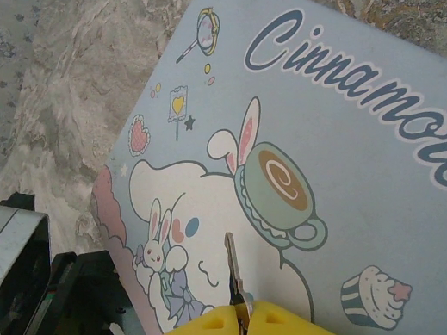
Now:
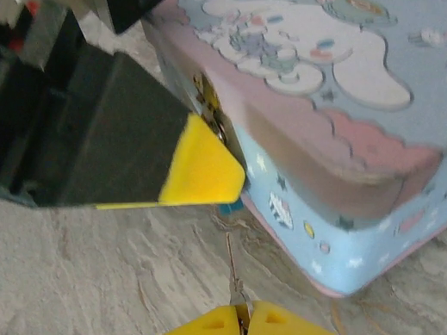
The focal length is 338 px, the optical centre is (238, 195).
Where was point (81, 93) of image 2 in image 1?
out of view
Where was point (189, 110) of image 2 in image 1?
moved
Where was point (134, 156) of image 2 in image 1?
out of view
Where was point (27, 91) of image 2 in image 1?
out of view
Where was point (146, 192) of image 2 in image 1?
out of view
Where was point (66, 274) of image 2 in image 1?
out of view
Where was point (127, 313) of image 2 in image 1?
out of view
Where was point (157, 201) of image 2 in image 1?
out of view
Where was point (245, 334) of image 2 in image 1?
on the gripper
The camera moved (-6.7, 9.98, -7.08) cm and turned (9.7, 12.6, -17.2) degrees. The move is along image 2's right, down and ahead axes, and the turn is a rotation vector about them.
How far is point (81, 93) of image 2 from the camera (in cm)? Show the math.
In image 1: out of view, so can't triangulate
Depth by eye ≈ 12.0 cm
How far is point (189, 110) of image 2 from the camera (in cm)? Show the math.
In image 1: it moved, so can't triangulate
Depth by eye ≈ 12.4 cm
